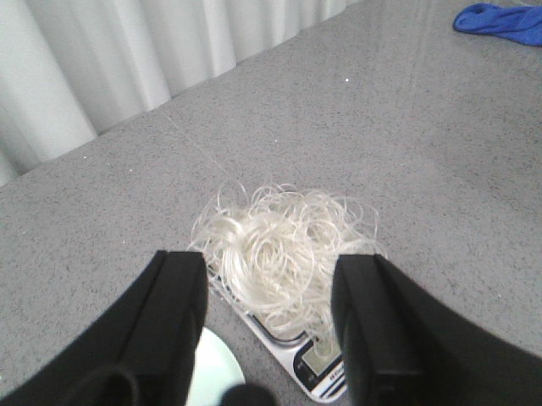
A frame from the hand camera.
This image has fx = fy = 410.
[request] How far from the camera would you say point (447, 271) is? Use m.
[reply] approximately 0.455 m
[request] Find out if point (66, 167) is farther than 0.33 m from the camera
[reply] yes
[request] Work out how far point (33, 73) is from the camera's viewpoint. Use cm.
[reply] approximately 52.2 cm
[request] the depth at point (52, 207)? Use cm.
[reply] approximately 54.7 cm
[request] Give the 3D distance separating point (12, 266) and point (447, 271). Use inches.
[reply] approximately 19.5 in
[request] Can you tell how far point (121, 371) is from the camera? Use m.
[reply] approximately 0.070 m
